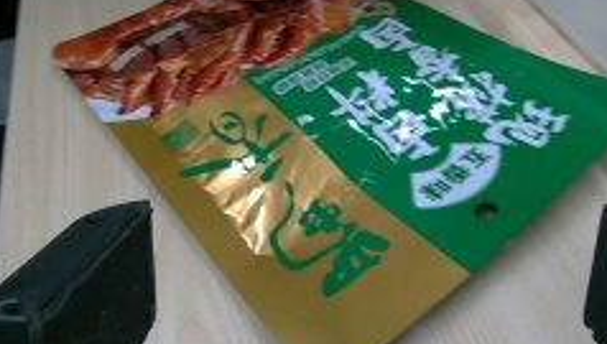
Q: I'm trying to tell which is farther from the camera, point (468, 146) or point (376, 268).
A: Point (468, 146)
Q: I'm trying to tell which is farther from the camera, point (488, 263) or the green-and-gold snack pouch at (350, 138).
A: The green-and-gold snack pouch at (350, 138)
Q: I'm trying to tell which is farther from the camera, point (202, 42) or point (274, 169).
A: Point (202, 42)
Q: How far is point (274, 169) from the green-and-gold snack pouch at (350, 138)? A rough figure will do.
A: 0.03 m
